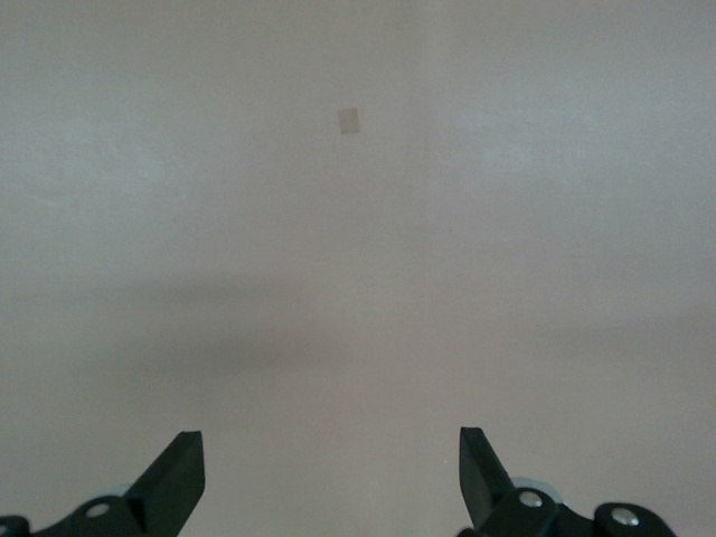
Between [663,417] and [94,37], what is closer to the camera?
[94,37]

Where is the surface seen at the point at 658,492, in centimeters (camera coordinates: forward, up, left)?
(60.3, -30.8, -41.6)

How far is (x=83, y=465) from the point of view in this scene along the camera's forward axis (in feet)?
1.99

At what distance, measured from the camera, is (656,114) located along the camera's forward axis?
1.706 feet

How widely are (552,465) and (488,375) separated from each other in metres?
0.16

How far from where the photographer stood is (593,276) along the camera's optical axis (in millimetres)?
553

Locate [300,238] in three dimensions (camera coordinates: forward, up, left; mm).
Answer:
(550, 44, 77)

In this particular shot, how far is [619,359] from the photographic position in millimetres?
571

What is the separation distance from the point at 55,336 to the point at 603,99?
0.76 metres

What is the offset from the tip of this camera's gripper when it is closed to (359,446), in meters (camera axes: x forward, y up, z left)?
(0.432, -0.177, -0.008)

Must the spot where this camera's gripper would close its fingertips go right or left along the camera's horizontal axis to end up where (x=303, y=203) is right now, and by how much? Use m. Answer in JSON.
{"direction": "left", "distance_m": 0.062}

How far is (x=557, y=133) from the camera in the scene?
525 millimetres

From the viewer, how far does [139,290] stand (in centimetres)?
56.4

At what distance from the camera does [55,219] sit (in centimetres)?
54.9

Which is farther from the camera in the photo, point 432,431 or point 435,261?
point 432,431

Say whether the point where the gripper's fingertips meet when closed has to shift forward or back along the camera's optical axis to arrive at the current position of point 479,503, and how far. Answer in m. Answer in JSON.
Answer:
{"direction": "back", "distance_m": 0.039}

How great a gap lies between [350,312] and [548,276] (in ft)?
0.85

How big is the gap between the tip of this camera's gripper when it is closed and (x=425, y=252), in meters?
0.41

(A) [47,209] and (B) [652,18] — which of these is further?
(A) [47,209]

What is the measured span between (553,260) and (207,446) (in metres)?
0.53

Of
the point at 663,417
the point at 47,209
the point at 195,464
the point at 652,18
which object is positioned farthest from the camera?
the point at 663,417

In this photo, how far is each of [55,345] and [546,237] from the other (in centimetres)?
66.1

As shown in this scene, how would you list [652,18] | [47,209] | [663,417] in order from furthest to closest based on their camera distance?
1. [663,417]
2. [47,209]
3. [652,18]

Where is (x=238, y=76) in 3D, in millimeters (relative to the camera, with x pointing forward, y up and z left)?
(519, 237, 147)

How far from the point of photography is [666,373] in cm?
57.4

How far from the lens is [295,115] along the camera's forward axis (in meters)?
0.53

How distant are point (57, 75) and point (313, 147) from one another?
1.053 feet
